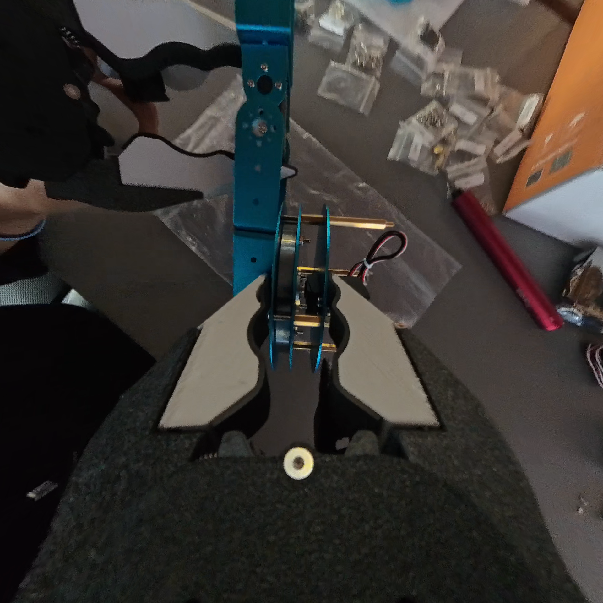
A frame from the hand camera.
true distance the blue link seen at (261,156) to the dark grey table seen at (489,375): 29.0 cm
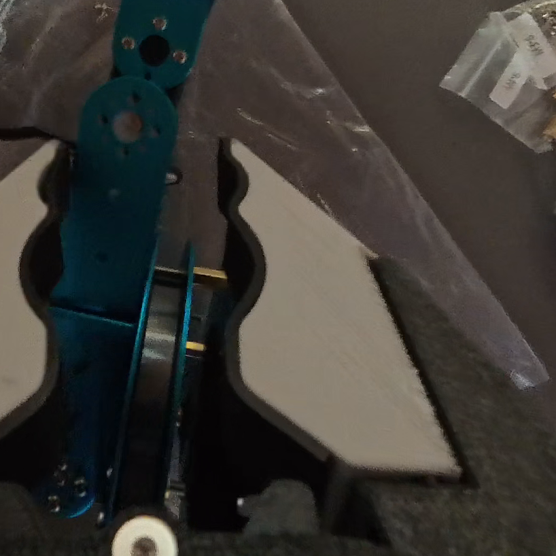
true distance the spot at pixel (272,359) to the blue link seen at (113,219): 7.7 cm
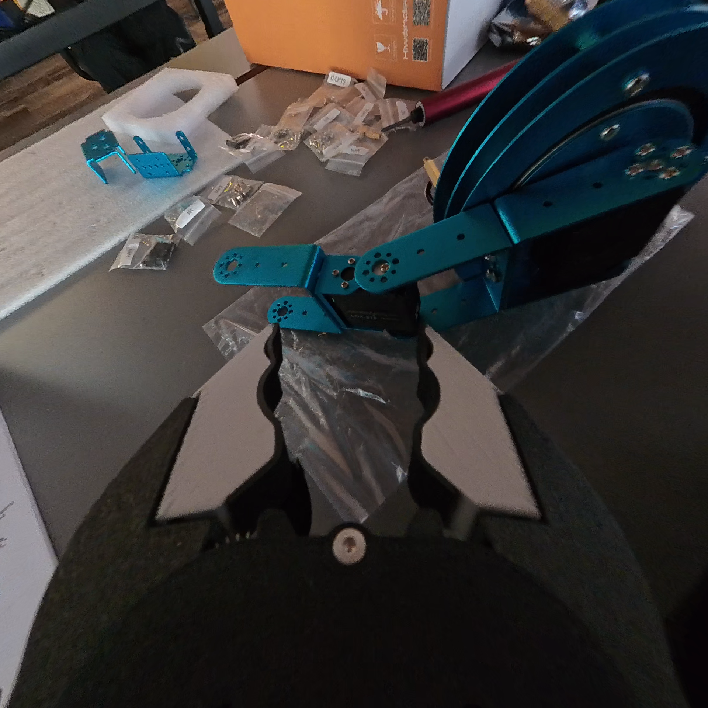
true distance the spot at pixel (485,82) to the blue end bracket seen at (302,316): 27.7 cm
